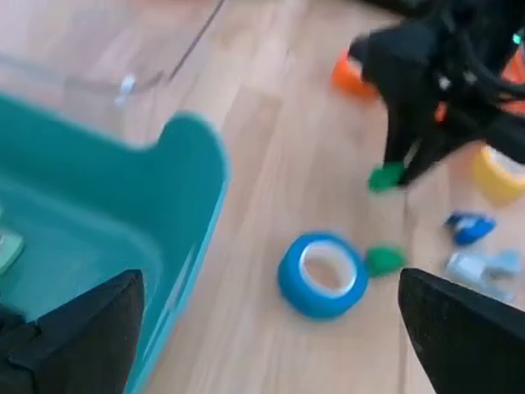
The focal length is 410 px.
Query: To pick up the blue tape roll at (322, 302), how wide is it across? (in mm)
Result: approximately 58 millimeters
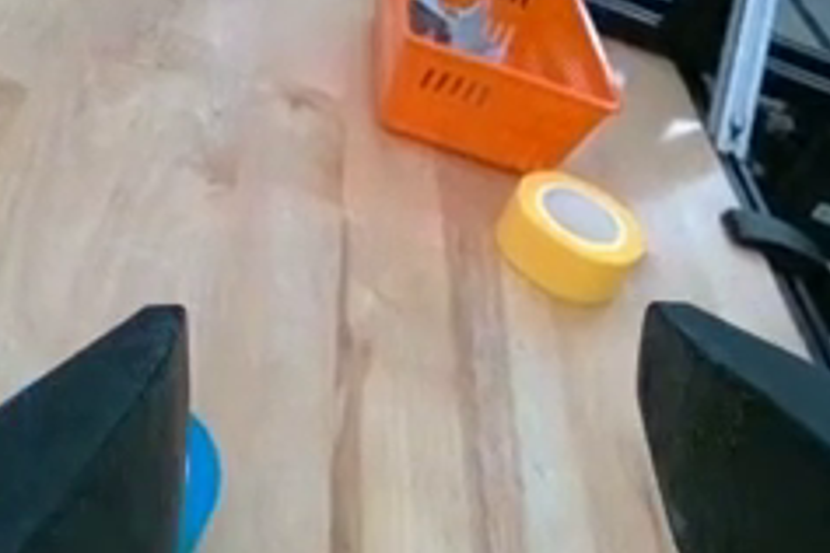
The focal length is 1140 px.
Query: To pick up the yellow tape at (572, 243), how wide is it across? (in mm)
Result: approximately 57 millimeters
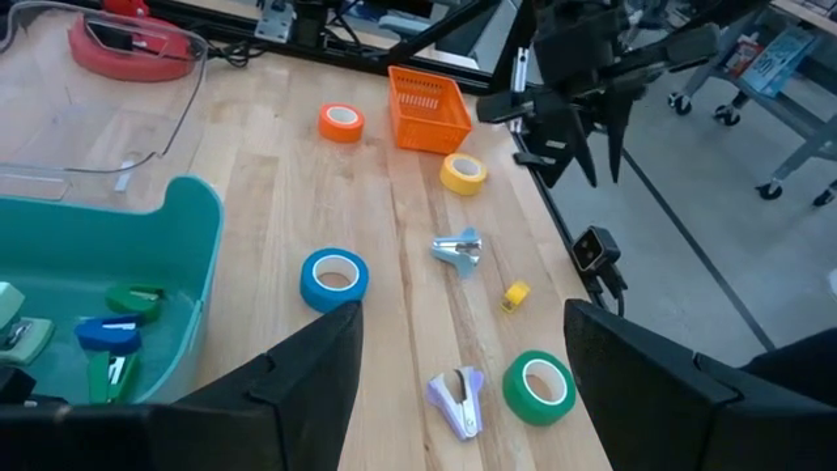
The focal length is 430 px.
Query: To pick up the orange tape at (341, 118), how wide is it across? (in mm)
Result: approximately 57 millimeters
